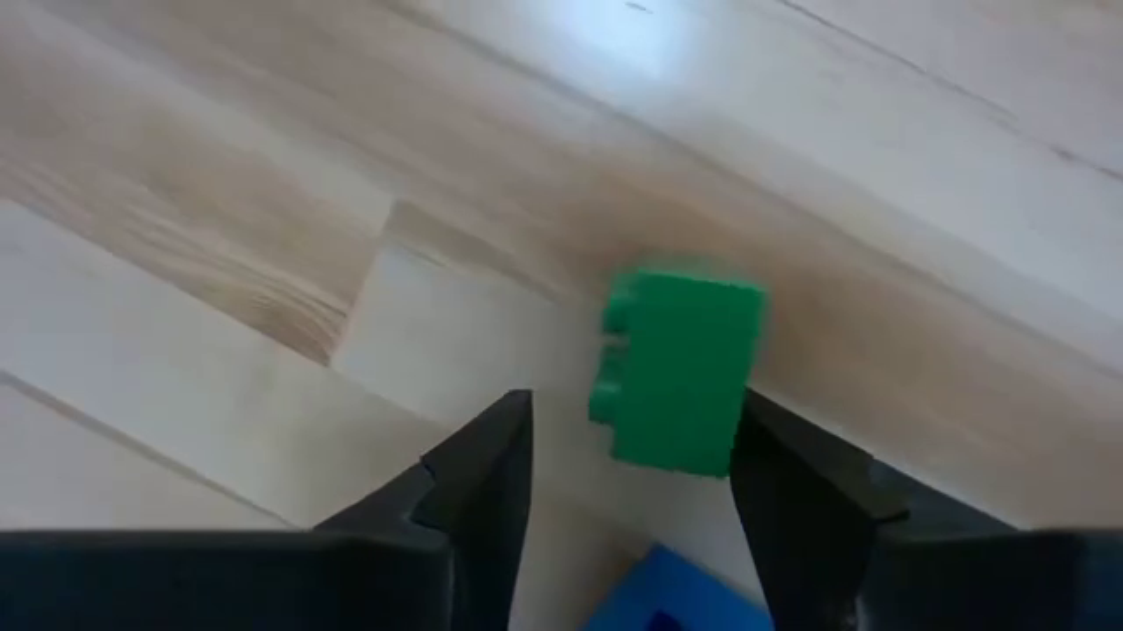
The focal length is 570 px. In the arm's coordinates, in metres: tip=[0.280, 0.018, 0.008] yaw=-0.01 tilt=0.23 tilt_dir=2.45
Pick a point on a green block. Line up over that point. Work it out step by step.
Green block: pixel (679, 367)
Going straight down, the gripper lands at: (621, 417)
Error right in the image: about 0.010 m
Error up in the image: about 0.017 m
Image right, in the arm's axes = (cos(yaw), sin(yaw)) = (cos(-0.01), sin(-0.01)) = (1.000, -0.010)
Image up, in the arm's axes = (-sin(yaw), cos(yaw)) = (0.010, 1.000)
Move = error right * image right + error up * image up = 0.010 * (1.000, -0.010) + 0.017 * (0.010, 1.000) = (0.010, 0.017) m
New position = tip + move = (0.280, 0.018) + (0.010, 0.017) = (0.290, 0.035) m
Length of the move = sqrt(0.010^2 + 0.017^2) = 0.01972 m
Lined up already (within 0.02 m)? 0.01972 < 0.02, so yes
